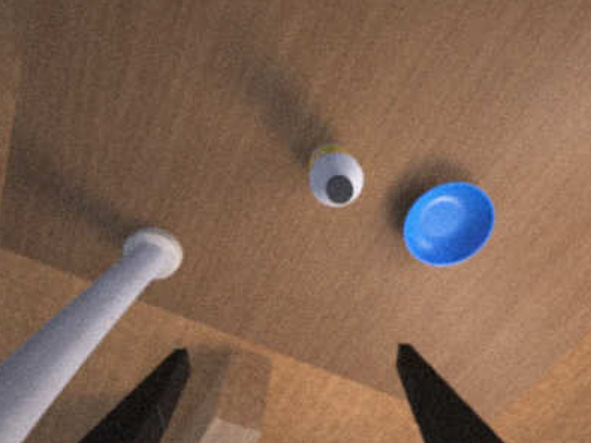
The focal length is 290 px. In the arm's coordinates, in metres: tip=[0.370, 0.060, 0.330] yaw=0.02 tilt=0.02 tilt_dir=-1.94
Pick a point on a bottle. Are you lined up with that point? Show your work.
Bottle: at (331, 169)
Going straight down, the gripper lands at: (303, 182)
Error right in the image: about 0.034 m
Error up in the image: about 0.045 m
Image right, in the arm's axes = (cos(yaw), sin(yaw)) = (cos(0.02), sin(0.02)) = (1.000, 0.020)
Image up, in the arm's axes = (-sin(yaw), cos(yaw)) = (-0.020, 1.000)
Move = error right * image right + error up * image up = 0.034 * (1.000, 0.020) + 0.045 * (-0.020, 1.000) = (0.033, 0.046) m
New position = tip + move = (0.370, 0.060) + (0.033, 0.046) = (0.403, 0.106) m
Length of the move = sqrt(0.033^2 + 0.046^2) = 0.057 m
Lined up (within 0.02 m)? 0.057 >= 0.02, so no
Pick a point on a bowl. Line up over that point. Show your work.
Bowl: at (449, 223)
Going straight down, the gripper lands at: (303, 182)
Error right in the image: about 0.246 m
Error up in the image: about -0.073 m
Image right, in the arm's axes = (cos(yaw), sin(yaw)) = (cos(0.02), sin(0.02)) = (1.000, 0.020)
Image up, in the arm's axes = (-sin(yaw), cos(yaw)) = (-0.020, 1.000)
Move = error right * image right + error up * image up = 0.246 * (1.000, 0.020) + (-0.073) * (-0.020, 1.000) = (0.247, -0.068) m
New position = tip + move = (0.370, 0.060) + (0.247, -0.068) = (0.617, -0.008) m
Length of the move = sqrt(0.247^2 + (-0.068)^2) = 0.256 m
Already lined up (within 0.02 m)? 0.256 >= 0.02, so no
